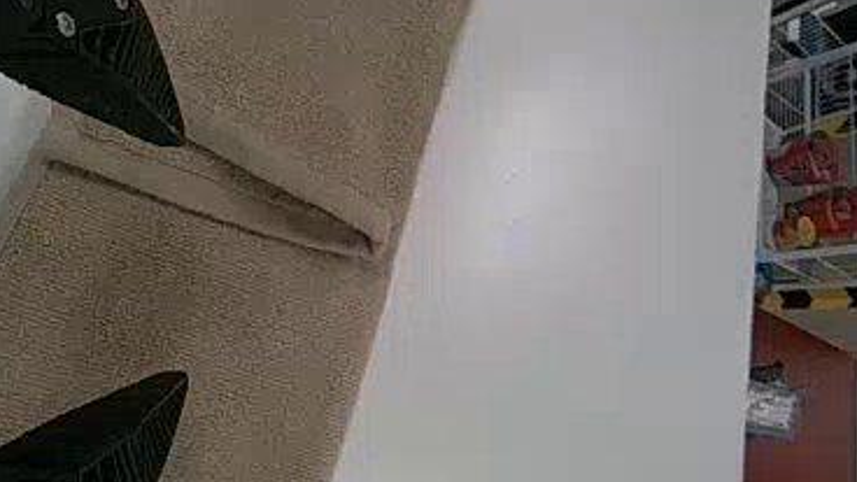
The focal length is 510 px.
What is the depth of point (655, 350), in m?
0.366
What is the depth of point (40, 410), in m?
0.190
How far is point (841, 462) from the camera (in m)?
2.134
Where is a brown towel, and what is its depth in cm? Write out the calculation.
Location: (189, 261)
Endpoints: (32, 181), (388, 281)
Size in pixels = sqrt((388 - 32)^2 + (281 - 181)^2) = 370 px
True size: about 16.0 cm
Distance = focal length * true size / size in pixels = 510 * 16.0 / 370 = 22.1 cm
